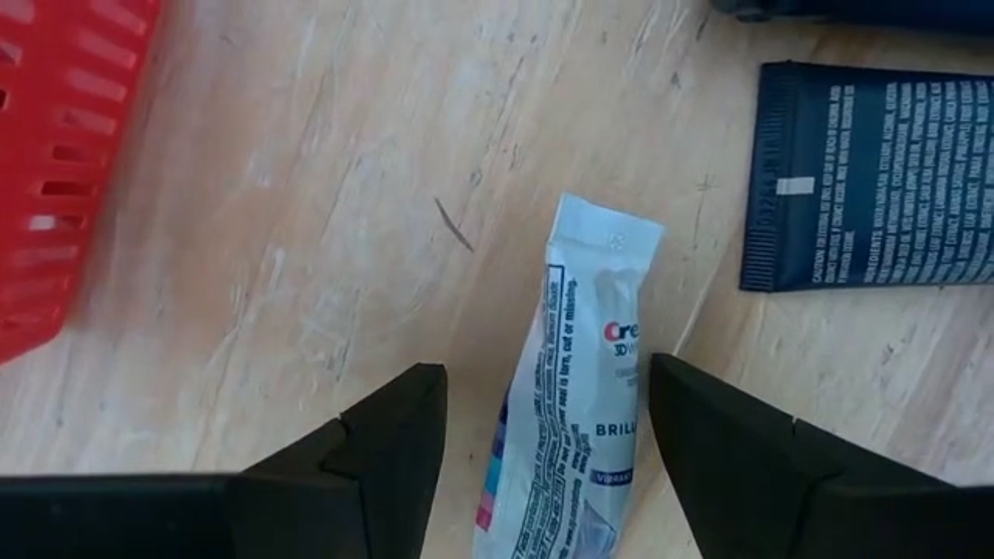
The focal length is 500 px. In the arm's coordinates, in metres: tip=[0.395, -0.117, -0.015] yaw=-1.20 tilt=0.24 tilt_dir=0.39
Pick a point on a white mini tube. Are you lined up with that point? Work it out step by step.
White mini tube: pixel (573, 390)
Spot straight below the gripper: (547, 372)
Gap right in the picture ≈ 0.004 m
Gap up in the picture ≈ 0.002 m
Picture right, in the arm's axes = (cos(yaw), sin(yaw)) = (cos(-1.20), sin(-1.20)) = (0.362, -0.932)
Picture up, in the arm's axes = (-sin(yaw), cos(yaw)) = (0.932, 0.362)
Move = gap right × picture right + gap up × picture up = 0.004 × (0.362, -0.932) + 0.002 × (0.932, 0.362) = (0.003, -0.003) m
Goal = tip + move = (0.395, -0.117) + (0.003, -0.003) = (0.398, -0.120) m
Length of the move = √(0.003² + (-0.003)²) = 0.004 m
Lined up (within 0.02 m)? 0.004 < 0.02, so yes
